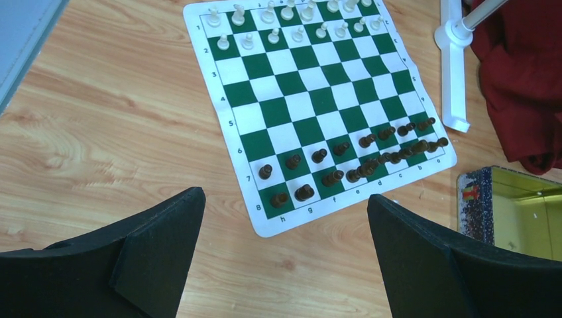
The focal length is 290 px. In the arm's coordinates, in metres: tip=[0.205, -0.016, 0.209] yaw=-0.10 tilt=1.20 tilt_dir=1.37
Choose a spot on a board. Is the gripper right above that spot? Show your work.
Board: at (315, 92)
Going straight down, the gripper lands at: (244, 229)
Gap right in the image ≈ 0.087 m
Gap up in the image ≈ 0.192 m
Image right, in the arm's axes = (cos(yaw), sin(yaw)) = (cos(-0.10), sin(-0.10)) = (0.995, -0.100)
Image up, in the arm's axes = (-sin(yaw), cos(yaw)) = (0.100, 0.995)
Move = gap right * image right + gap up * image up = 0.087 * (0.995, -0.100) + 0.192 * (0.100, 0.995) = (0.106, 0.182) m
New position = tip + move = (0.205, -0.016) + (0.106, 0.182) = (0.311, 0.166) m
Distance to move = sqrt(0.106^2 + 0.182^2) = 0.211 m
Lined up (within 0.02 m)? 0.211 >= 0.02, so no
